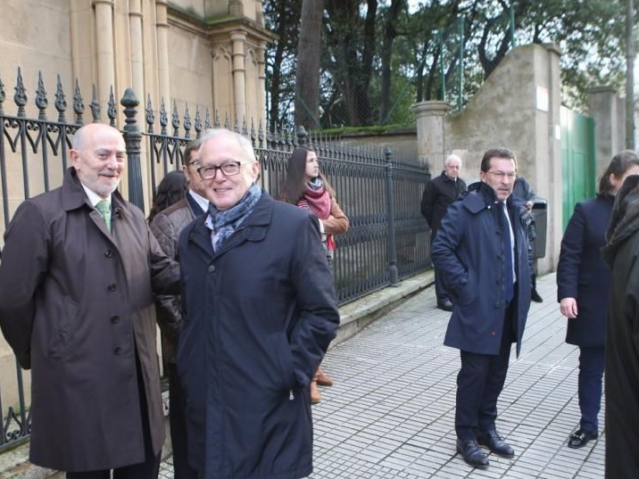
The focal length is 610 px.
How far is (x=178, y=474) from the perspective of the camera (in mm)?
3038

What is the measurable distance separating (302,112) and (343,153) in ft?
17.9

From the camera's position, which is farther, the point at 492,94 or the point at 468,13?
the point at 468,13

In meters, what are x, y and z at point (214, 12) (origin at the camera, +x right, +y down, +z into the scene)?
(-1.57, -3.41, 9.09)

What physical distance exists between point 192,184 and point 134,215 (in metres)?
0.62

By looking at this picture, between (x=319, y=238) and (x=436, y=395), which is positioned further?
(x=436, y=395)

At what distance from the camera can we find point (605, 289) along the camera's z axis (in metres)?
3.85

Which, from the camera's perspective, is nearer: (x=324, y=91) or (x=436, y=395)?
(x=436, y=395)

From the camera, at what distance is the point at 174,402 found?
305 cm

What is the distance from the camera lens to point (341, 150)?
7.17 m

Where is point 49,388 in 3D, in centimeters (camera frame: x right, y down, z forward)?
(-103, 57, 234)

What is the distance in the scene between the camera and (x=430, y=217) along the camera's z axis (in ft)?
26.0

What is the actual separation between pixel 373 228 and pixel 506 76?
398 centimetres

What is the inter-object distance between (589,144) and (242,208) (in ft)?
43.6

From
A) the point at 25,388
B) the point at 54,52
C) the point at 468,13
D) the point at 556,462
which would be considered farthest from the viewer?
the point at 468,13

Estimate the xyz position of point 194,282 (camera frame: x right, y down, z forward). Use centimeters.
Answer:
(-48, 17, 235)

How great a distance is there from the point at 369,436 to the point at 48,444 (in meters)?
2.33

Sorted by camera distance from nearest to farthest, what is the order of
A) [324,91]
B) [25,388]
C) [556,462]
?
[556,462] → [25,388] → [324,91]

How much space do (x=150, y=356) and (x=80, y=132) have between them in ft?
3.20

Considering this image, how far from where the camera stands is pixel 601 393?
4.50 metres

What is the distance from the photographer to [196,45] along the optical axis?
350 inches

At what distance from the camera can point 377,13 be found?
740 inches

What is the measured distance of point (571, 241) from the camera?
12.8 ft
